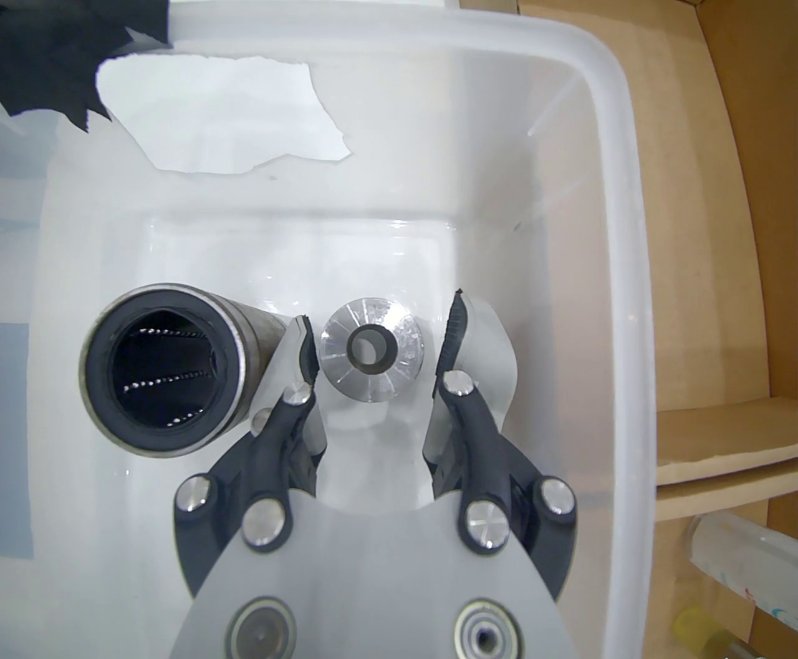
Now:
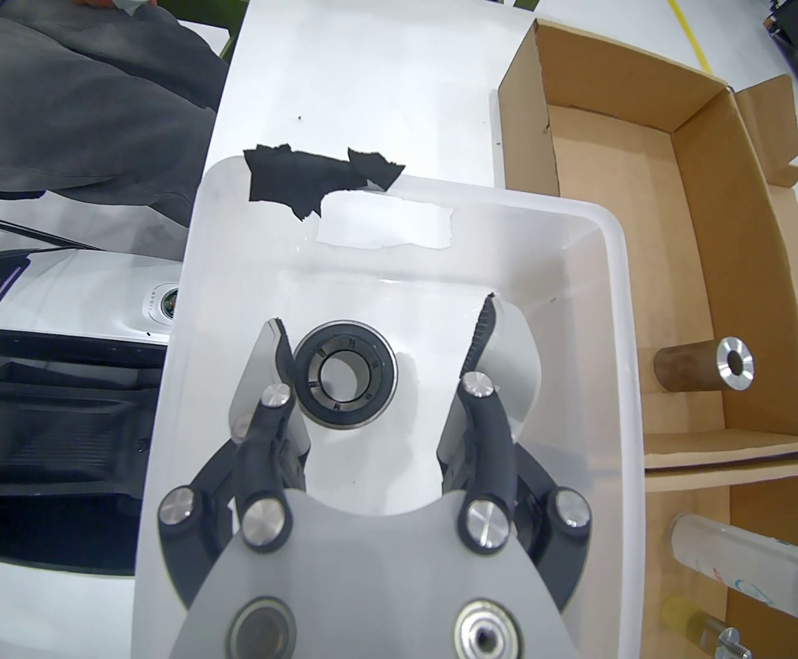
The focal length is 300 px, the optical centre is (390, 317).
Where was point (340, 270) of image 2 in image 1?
[228, 214]
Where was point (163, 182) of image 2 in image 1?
hidden
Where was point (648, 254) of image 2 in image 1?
[673, 163]
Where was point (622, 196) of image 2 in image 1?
[635, 84]
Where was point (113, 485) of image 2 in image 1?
hidden
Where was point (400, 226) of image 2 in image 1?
[249, 121]
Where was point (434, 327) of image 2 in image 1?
[365, 284]
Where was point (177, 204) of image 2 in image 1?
hidden
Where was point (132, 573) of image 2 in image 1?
hidden
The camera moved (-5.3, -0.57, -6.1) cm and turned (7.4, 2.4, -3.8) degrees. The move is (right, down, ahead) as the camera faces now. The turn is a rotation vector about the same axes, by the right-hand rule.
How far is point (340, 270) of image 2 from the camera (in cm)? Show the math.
Same point in image 1: (228, 214)
Lens distortion: small
Without the rotation = (228, 214) rotated by (-7.4, -2.4, 3.8) degrees = (224, 243)
Parallax in x = 224 - 340 = -116 px
Pixels from centre = 224 - 390 = -166 px
Depth = (focal length * move right - pixels from centre * move ahead) / parallax = (300 * (-5.3) - (-166) * (-6.1)) / (-116) = (-1590 - 1012.6) / (-116) = -2602.6 / (-116) = 22.4 cm
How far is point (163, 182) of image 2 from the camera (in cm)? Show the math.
Same point in image 1: hidden, so can't triangulate
Depth: about 39.9 cm
